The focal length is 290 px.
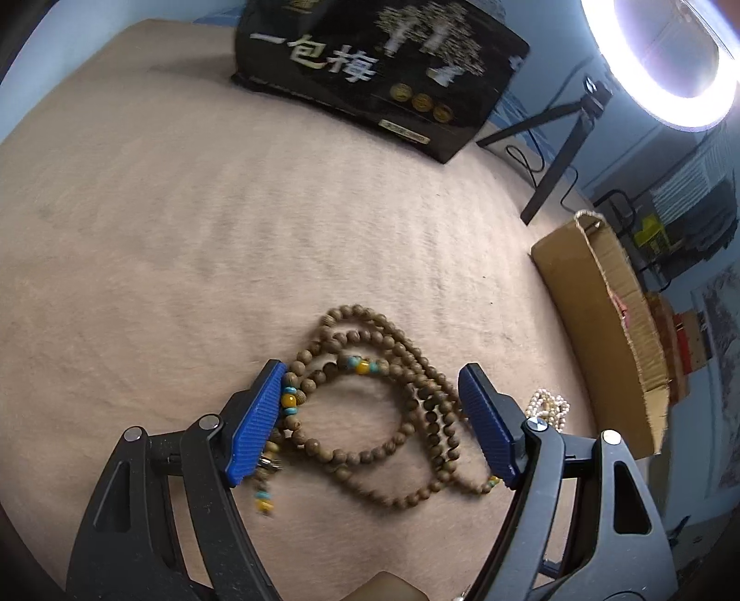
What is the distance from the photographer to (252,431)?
77 millimetres

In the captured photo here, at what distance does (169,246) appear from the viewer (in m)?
0.113

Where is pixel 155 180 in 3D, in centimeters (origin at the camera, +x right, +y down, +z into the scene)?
(-12.5, -6.5, 12.1)

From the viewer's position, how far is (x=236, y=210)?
13.7 cm

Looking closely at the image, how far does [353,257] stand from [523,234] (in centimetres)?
20.1

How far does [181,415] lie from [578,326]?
29.2 cm

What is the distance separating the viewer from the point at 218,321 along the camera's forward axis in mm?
112

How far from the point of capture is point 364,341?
0.444ft

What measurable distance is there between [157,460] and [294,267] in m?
0.107

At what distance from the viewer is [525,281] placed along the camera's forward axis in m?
0.222

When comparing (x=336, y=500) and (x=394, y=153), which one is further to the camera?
(x=394, y=153)

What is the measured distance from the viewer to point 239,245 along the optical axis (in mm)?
130

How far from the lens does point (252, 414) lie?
8.0 centimetres

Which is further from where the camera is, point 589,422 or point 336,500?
point 589,422

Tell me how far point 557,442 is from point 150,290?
16.5 centimetres

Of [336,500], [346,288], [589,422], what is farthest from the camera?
[589,422]

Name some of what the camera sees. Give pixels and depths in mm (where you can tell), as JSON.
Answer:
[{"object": "lit ring lamp", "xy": [666, 60]}, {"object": "long brown wooden bead necklace", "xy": [379, 407]}, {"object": "black tripod", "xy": [564, 160], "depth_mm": 240}]

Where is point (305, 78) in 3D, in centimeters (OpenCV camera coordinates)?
(-5.5, -17.9, 18.6)
